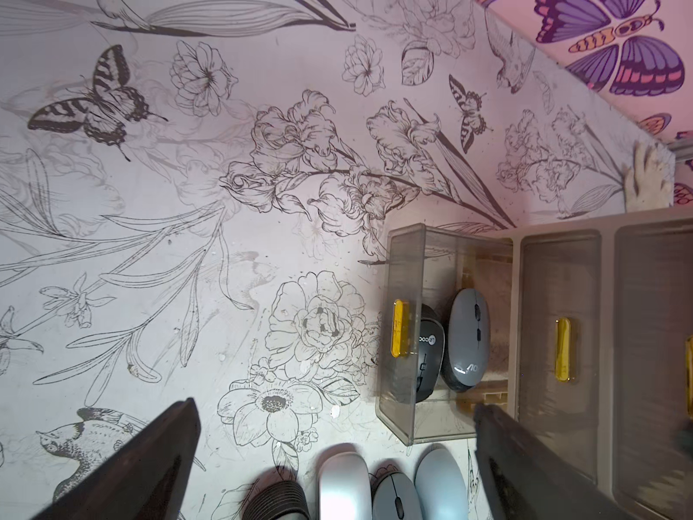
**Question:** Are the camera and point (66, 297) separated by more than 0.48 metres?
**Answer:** Nope

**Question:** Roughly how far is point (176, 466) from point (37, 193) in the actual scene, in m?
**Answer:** ~0.243 metres

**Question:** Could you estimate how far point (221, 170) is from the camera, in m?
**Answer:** ~0.265 metres

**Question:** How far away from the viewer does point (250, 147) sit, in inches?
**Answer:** ~10.9 inches

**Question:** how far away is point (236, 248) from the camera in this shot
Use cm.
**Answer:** ~26.8 centimetres

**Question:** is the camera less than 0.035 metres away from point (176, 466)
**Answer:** Nope

